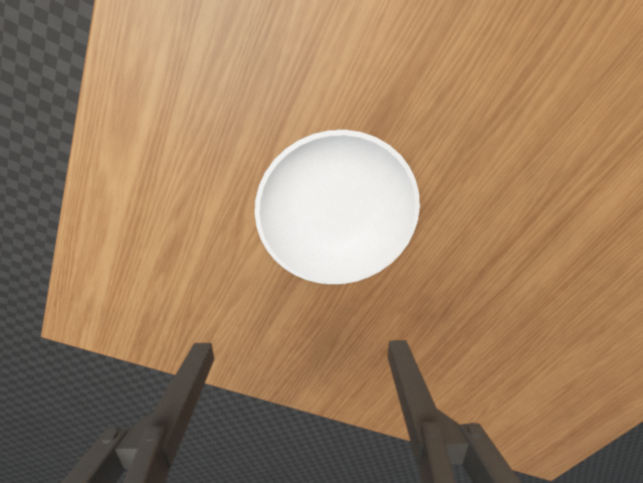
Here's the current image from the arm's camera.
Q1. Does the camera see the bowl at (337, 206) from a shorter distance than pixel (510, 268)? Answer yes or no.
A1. Yes.

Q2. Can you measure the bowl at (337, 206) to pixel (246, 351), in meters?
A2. About 0.193 m.

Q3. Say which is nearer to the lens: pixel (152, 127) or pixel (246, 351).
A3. That's pixel (152, 127).

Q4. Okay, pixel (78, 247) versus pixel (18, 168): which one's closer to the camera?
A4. Closer: pixel (78, 247)

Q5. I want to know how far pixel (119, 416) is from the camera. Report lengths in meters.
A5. Around 1.293 m.

